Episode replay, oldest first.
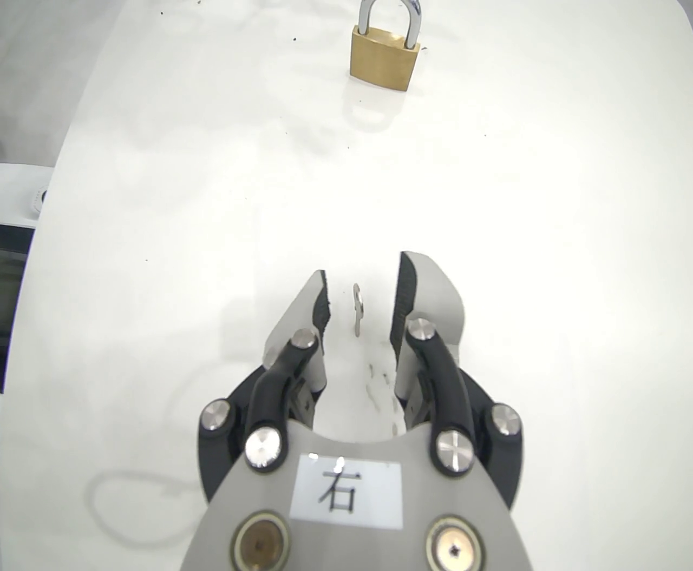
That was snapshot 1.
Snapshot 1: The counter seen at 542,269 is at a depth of 0.169 meters.
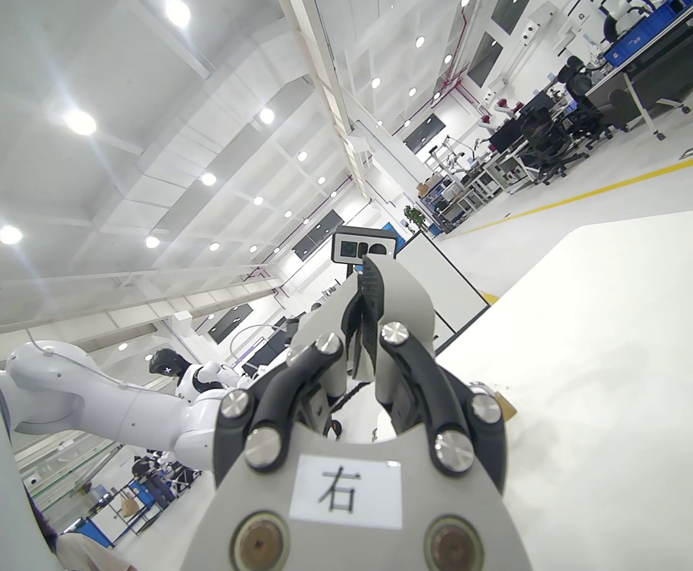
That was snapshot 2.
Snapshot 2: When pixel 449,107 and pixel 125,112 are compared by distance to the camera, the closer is pixel 125,112.
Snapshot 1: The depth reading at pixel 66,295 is 0.156 meters.
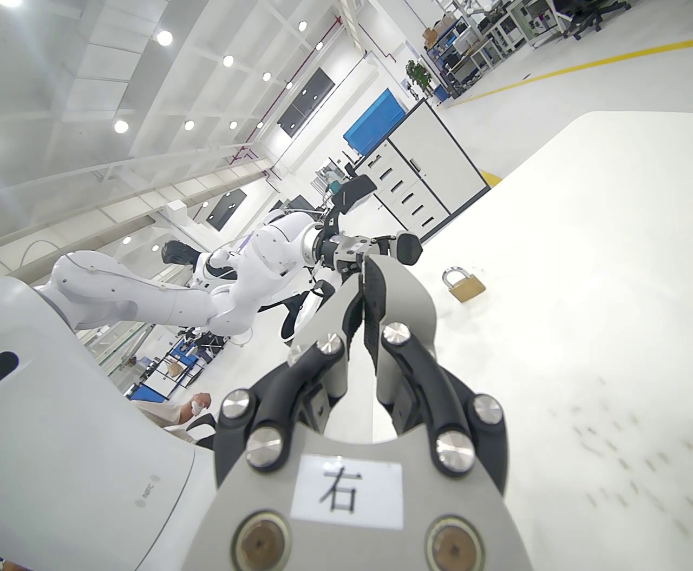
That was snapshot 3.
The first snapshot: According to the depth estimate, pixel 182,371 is 0.150 meters from the camera.
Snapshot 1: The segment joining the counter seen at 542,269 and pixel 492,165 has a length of 0.080 meters.
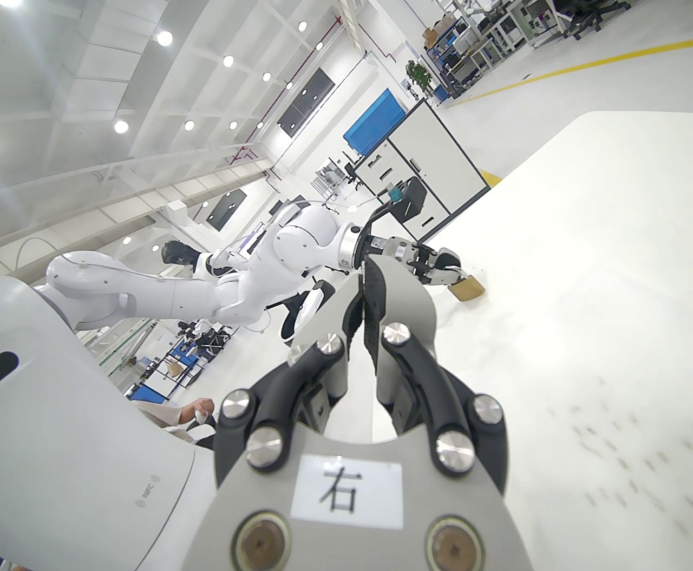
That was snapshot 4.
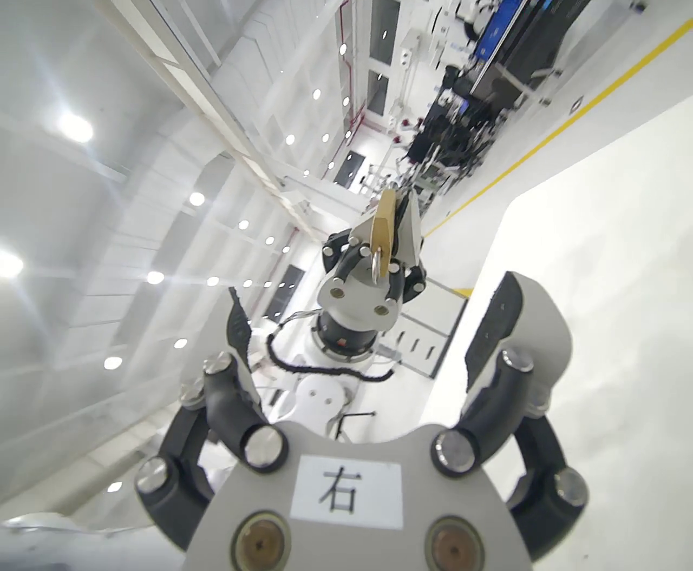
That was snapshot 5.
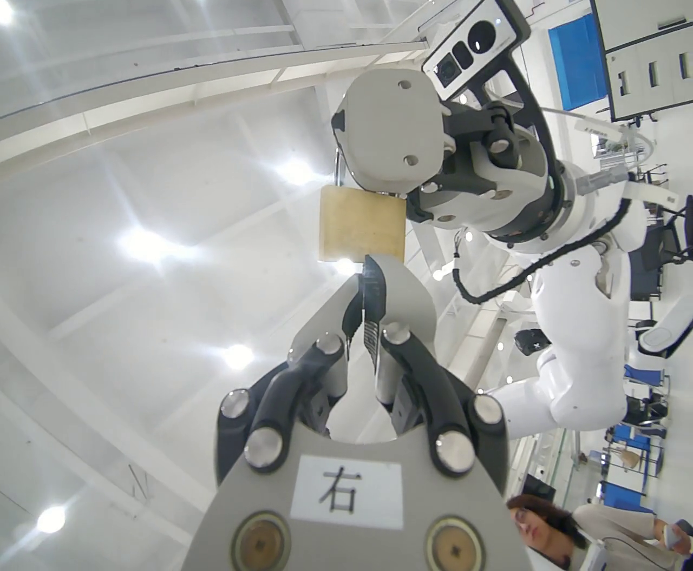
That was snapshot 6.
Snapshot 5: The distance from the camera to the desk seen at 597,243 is 0.288 meters.
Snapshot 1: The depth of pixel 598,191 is 0.182 meters.
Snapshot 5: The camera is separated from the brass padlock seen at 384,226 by 0.148 meters.
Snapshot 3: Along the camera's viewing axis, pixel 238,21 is 4.023 meters out.
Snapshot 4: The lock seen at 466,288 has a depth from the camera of 0.386 meters.
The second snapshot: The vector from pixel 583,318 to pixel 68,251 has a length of 5.303 meters.
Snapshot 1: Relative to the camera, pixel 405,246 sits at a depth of 0.168 meters.
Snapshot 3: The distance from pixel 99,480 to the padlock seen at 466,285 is 0.543 meters.
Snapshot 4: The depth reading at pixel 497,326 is 0.322 meters.
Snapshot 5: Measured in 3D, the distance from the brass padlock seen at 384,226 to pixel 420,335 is 2.087 meters.
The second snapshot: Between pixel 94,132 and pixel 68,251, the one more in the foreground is pixel 94,132.
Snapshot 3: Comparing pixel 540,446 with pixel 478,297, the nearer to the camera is pixel 540,446.
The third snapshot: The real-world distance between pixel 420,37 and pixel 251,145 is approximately 4.270 meters.
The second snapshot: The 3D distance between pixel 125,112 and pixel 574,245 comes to 4.522 meters.
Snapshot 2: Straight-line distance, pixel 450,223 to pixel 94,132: 6.258 meters.
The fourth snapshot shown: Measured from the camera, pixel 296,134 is 6.165 meters away.
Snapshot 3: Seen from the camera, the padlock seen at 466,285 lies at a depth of 0.388 meters.
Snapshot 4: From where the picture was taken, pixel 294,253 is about 0.412 meters away.
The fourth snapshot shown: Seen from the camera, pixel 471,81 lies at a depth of 4.899 meters.
